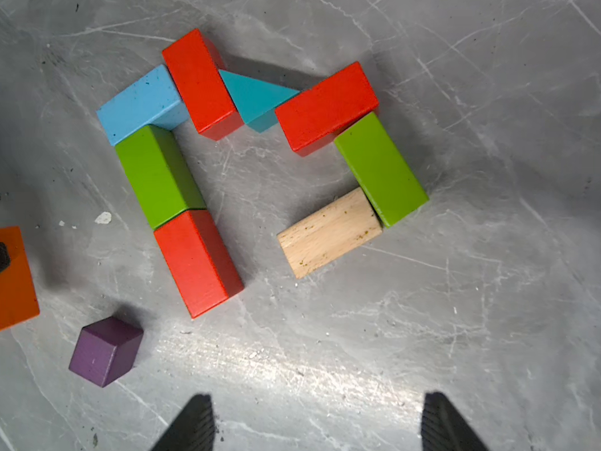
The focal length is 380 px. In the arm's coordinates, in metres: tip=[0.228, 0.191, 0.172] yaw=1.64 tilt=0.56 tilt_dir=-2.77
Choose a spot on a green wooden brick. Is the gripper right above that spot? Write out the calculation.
Green wooden brick: pixel (378, 166)
Spot straight below the gripper: (348, 299)
Offset right in the image ~ 0.020 m
Offset up in the image ~ 0.079 m
Image right, in the arm's axes = (cos(yaw), sin(yaw)) = (cos(1.64), sin(1.64)) = (-0.069, 0.998)
Image up, in the arm's axes = (-sin(yaw), cos(yaw)) = (-0.998, -0.069)
Move = offset right * image right + offset up * image up = 0.020 * (-0.069, 0.998) + 0.079 * (-0.998, -0.069) = (-0.080, 0.015) m
Target = tip + move = (0.228, 0.191) + (-0.080, 0.015) = (0.148, 0.206) m
Length of the move = sqrt((-0.080)**2 + 0.015**2) = 0.081 m
Lined up (within 0.02 m)? 0.081 >= 0.02, so no
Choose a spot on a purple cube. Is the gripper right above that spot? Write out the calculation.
Purple cube: pixel (108, 342)
Spot straight below the gripper: (348, 299)
Offset right in the image ~ -0.157 m
Offset up in the image ~ -0.027 m
Image right, in the arm's axes = (cos(yaw), sin(yaw)) = (cos(1.64), sin(1.64)) = (-0.069, 0.998)
Image up, in the arm's axes = (-sin(yaw), cos(yaw)) = (-0.998, -0.069)
Move = offset right * image right + offset up * image up = -0.157 * (-0.069, 0.998) + (-0.027) * (-0.998, -0.069) = (0.038, -0.155) m
Target = tip + move = (0.228, 0.191) + (0.038, -0.155) = (0.266, 0.036) m
Length of the move = sqrt(0.038**2 + (-0.155)**2) = 0.160 m
Lined up (within 0.02 m)? 0.160 >= 0.02, so no
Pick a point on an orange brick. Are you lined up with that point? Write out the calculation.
Orange brick: pixel (1, 303)
Spot straight below the gripper: (348, 299)
Offset right in the image ~ -0.215 m
Offset up in the image ~ -0.001 m
Image right, in the arm's axes = (cos(yaw), sin(yaw)) = (cos(1.64), sin(1.64)) = (-0.069, 0.998)
Image up, in the arm's axes = (-sin(yaw), cos(yaw)) = (-0.998, -0.069)
Move = offset right * image right + offset up * image up = -0.215 * (-0.069, 0.998) + (-0.001) * (-0.998, -0.069) = (0.016, -0.215) m
Target = tip + move = (0.228, 0.191) + (0.016, -0.215) = (0.244, -0.024) m
Length of the move = sqrt(0.016**2 + (-0.215)**2) = 0.216 m
Lined up (within 0.02 m)? 0.216 >= 0.02, so no
